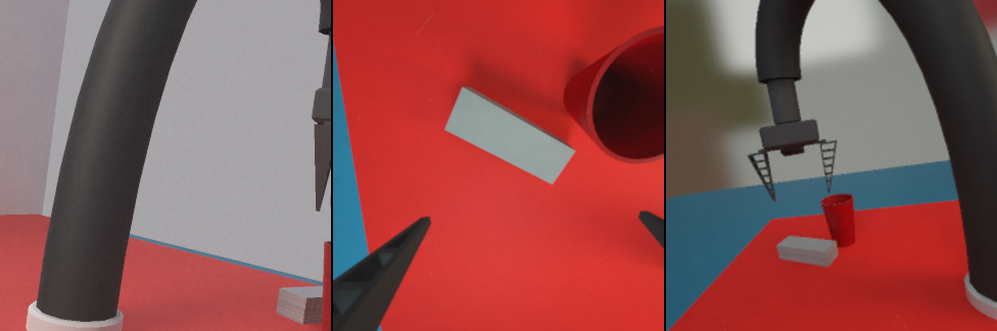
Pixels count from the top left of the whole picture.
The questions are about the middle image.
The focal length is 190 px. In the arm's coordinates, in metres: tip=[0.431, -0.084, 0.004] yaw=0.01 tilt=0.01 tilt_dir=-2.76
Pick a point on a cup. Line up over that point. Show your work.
Cup: at (646, 94)
Spot straight below the gripper: (524, 152)
Gap right in the image ≈ 0.095 m
Gap up in the image ≈ 0.053 m
Image right, in the arm's axes = (cos(yaw), sin(yaw)) = (cos(0.01), sin(0.01)) = (1.000, 0.010)
Image up, in the arm's axes = (-sin(yaw), cos(yaw)) = (-0.010, 1.000)
Move = gap right × image right + gap up × image up = 0.095 × (1.000, 0.010) + 0.053 × (-0.010, 1.000) = (0.094, 0.054) m
New position = tip + move = (0.431, -0.084) + (0.094, 0.054) = (0.525, -0.030) m
Length of the move = √(0.094² + 0.054²) = 0.108 m
Lined up to begin with (within 0.02 m)? 0.108 ≥ 0.02, so no
